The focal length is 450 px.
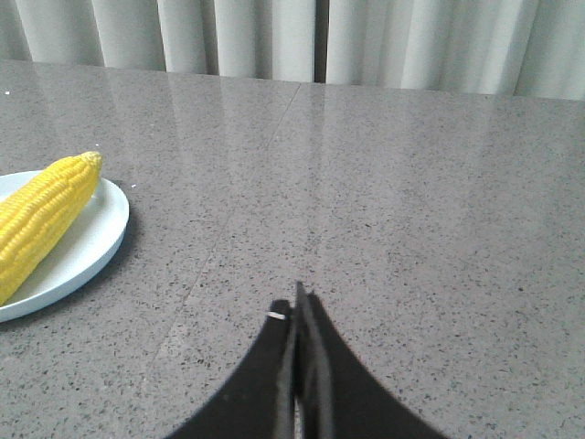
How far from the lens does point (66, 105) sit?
24.37 inches

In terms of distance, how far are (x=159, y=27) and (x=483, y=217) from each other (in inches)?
23.09

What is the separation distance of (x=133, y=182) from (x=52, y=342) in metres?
0.20

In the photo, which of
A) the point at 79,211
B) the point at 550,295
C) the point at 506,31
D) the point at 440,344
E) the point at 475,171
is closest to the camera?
the point at 440,344

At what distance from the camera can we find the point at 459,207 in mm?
418

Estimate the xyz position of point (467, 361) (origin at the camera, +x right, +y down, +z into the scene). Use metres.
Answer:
(0.109, 0.094, 0.279)

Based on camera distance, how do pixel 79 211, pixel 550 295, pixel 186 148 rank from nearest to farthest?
pixel 550 295 < pixel 79 211 < pixel 186 148

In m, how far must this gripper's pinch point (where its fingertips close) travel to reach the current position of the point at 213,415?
0.05

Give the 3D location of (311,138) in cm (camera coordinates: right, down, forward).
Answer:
(2.6, -8.4, 53.9)

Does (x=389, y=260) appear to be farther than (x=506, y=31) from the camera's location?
No

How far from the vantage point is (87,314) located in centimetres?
31.1

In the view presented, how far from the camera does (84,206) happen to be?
0.39 meters

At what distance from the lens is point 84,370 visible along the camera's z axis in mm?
273

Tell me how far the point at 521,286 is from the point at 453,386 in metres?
0.11

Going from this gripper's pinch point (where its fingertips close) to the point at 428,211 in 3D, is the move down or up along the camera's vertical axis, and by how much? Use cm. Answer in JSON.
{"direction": "up", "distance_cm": 2.9}

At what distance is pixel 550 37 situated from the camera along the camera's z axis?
24.85 inches

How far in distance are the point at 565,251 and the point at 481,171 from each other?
132 millimetres

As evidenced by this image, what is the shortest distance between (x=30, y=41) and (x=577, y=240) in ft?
2.72

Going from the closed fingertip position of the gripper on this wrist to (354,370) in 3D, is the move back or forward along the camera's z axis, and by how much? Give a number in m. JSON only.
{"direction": "back", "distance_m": 0.037}

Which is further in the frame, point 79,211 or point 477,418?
point 79,211

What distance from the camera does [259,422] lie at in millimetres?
65

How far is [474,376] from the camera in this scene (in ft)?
0.89

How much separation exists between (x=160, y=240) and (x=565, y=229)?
0.35 meters

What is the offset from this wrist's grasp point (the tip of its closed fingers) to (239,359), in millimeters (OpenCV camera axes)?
(-34, 61, 163)

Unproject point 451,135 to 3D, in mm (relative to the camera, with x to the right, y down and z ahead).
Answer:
(194, -88, 544)

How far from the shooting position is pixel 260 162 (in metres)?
0.49

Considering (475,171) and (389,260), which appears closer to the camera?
(389,260)
